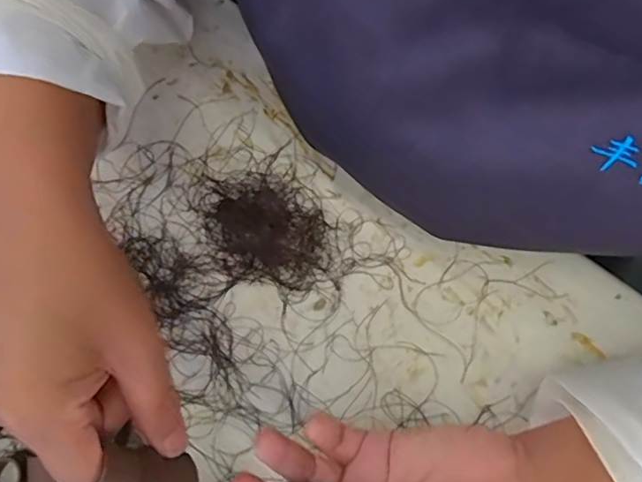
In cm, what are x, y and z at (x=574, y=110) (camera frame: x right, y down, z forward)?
(9.5, -4.9, 20.0)

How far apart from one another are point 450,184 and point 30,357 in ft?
0.630

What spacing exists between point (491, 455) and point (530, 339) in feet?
0.307

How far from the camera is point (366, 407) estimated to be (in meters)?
0.328

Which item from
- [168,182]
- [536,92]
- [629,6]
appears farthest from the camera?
[168,182]

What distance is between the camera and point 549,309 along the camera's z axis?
327 millimetres

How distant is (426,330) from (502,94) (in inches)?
6.61

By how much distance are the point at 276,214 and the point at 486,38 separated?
0.615 ft

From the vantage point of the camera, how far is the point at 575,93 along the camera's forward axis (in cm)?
19.5

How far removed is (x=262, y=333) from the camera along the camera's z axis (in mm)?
340

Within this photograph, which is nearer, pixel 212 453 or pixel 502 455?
pixel 502 455

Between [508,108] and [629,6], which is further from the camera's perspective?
[508,108]

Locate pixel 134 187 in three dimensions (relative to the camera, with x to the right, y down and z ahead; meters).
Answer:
(-0.125, -0.036, 0.365)

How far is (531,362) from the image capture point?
12.77 inches

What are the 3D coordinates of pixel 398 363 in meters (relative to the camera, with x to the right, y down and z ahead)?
(0.048, 0.075, 0.331)

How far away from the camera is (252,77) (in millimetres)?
373

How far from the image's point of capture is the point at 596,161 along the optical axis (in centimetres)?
21.3

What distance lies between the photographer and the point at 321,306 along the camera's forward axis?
34.0cm

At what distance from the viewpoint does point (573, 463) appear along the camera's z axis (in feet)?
0.799

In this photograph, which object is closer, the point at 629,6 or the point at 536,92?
the point at 629,6

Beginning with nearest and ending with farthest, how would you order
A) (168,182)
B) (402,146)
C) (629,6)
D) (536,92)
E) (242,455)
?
(629,6), (536,92), (402,146), (242,455), (168,182)

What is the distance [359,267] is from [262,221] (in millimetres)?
68

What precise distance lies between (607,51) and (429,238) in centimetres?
18.1
